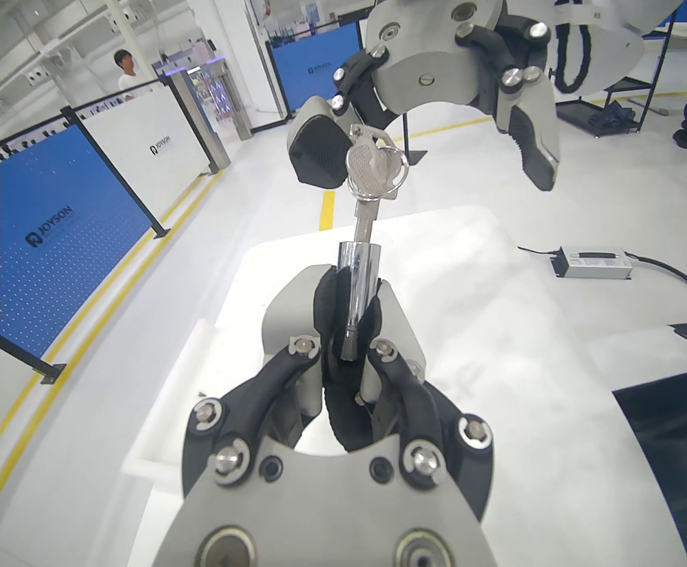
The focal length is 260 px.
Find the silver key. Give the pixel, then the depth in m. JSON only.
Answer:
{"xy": [369, 177], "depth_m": 0.106}

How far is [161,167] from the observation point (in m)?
2.561

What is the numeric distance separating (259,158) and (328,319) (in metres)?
3.988

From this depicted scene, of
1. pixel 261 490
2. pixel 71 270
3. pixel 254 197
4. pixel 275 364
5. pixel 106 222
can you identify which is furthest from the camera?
pixel 254 197

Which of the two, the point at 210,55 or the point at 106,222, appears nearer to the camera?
the point at 106,222

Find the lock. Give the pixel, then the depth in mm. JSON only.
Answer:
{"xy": [359, 263], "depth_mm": 108}

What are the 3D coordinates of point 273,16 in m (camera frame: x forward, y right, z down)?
(3.894, -1.125, -4.317)

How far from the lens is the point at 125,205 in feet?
6.789

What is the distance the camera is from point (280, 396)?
7.1 cm

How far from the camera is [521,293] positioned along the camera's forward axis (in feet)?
1.363

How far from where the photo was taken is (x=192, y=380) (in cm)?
40.6

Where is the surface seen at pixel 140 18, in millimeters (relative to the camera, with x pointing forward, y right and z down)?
(3501, -3204, -4232)

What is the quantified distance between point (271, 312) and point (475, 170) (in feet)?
7.589

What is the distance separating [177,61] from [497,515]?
5.775m

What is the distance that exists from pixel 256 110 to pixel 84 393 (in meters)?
4.745

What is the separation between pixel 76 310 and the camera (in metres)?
1.636

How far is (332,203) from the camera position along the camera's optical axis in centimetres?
208.8

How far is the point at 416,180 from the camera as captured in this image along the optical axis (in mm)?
2086

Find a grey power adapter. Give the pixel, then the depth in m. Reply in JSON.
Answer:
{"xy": [591, 261], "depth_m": 1.104}

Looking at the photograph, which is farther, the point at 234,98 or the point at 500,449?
the point at 234,98
